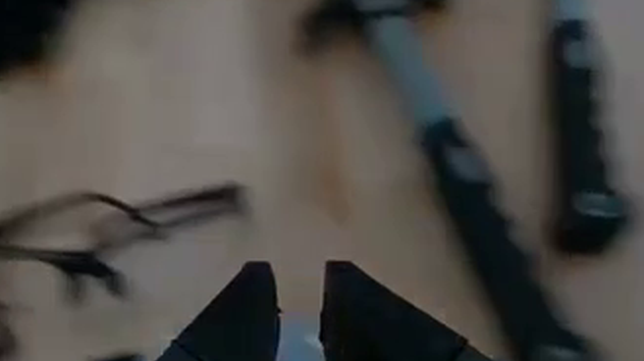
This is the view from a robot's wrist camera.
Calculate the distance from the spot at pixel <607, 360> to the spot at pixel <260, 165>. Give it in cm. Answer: around 18.3 centimeters
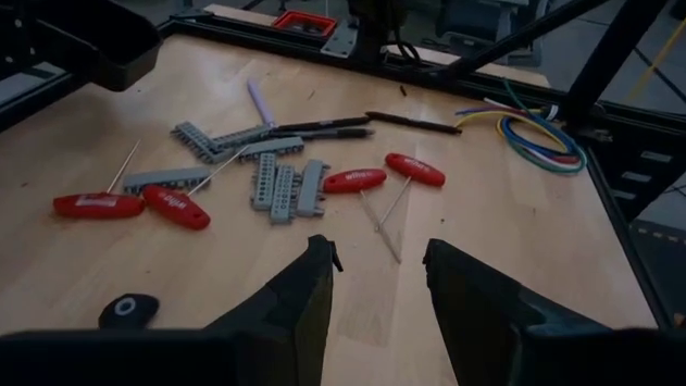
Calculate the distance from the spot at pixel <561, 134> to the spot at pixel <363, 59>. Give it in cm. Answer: around 34.2 centimeters
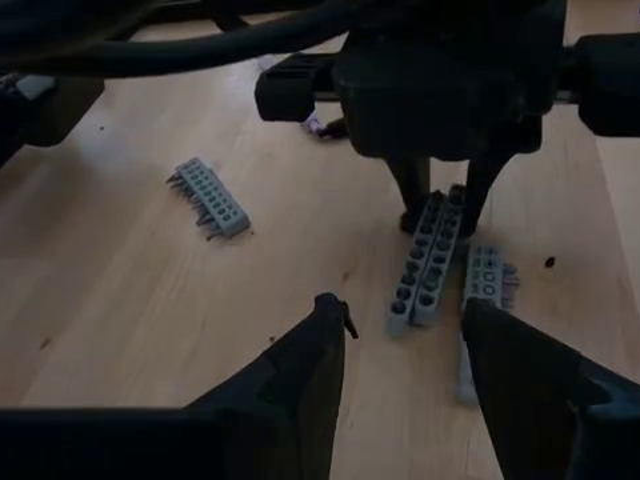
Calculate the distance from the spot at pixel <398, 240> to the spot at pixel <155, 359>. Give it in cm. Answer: around 14.7 centimeters
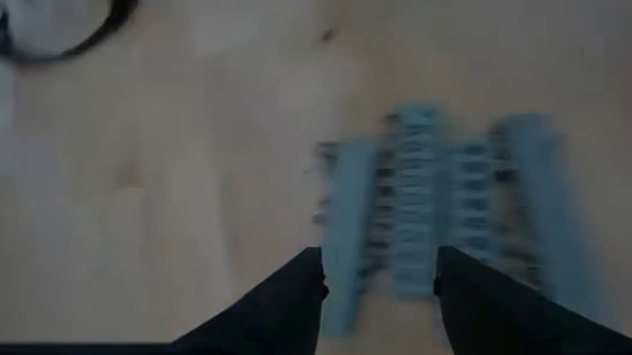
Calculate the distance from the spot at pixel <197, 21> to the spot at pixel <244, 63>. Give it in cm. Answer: around 4.8 centimeters
